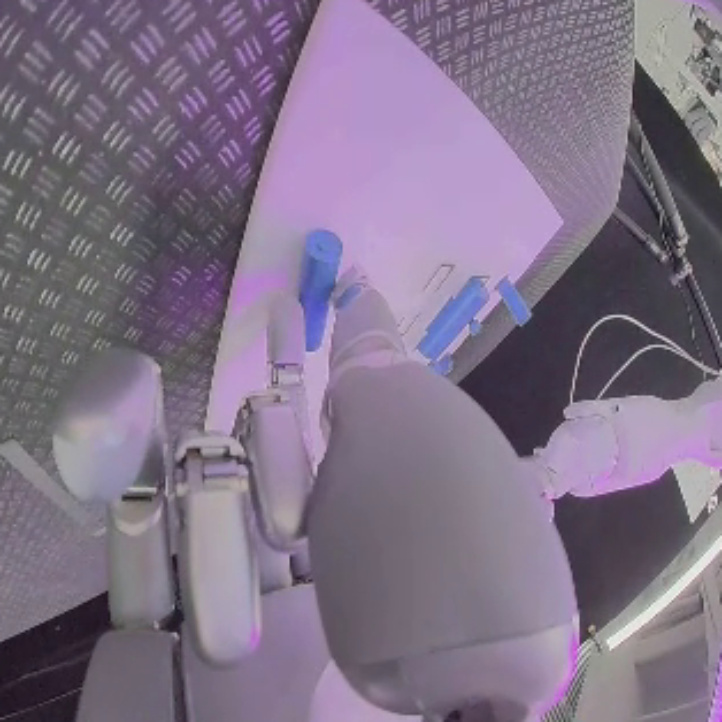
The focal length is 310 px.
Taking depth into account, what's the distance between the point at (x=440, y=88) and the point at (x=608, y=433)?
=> 41.7 cm
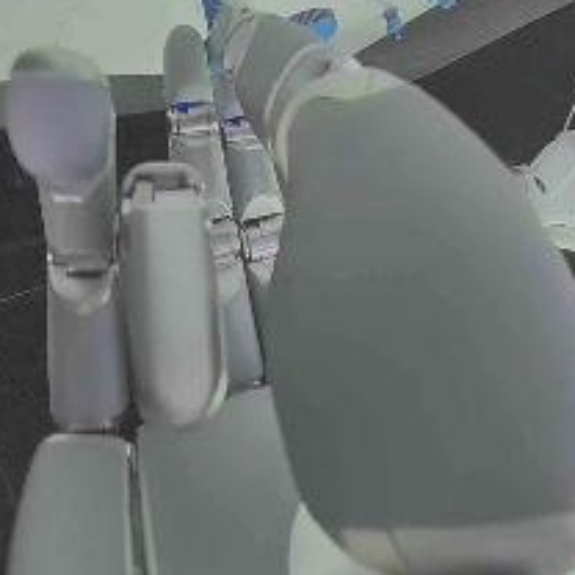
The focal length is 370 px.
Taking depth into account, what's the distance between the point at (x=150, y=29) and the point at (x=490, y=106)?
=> 70.9 cm
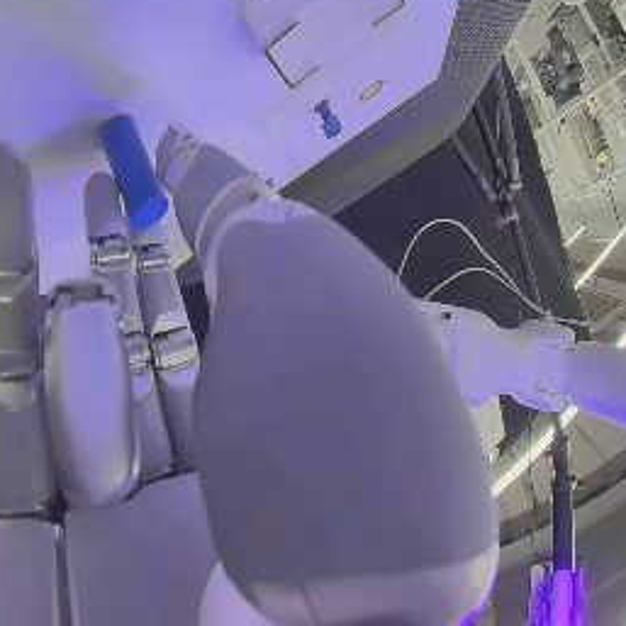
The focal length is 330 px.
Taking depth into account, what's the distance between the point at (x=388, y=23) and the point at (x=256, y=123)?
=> 9.9 cm
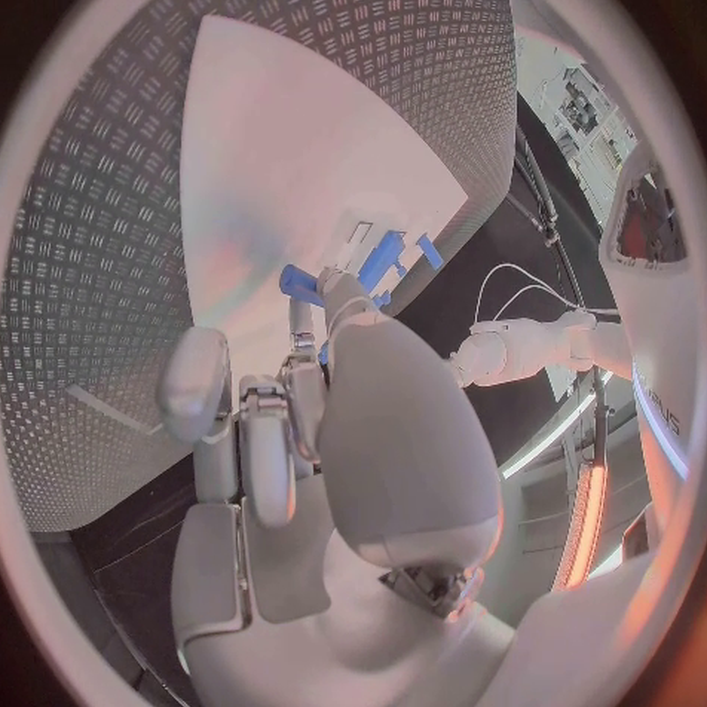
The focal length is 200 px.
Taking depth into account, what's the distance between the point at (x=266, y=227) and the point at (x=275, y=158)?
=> 3.5 cm
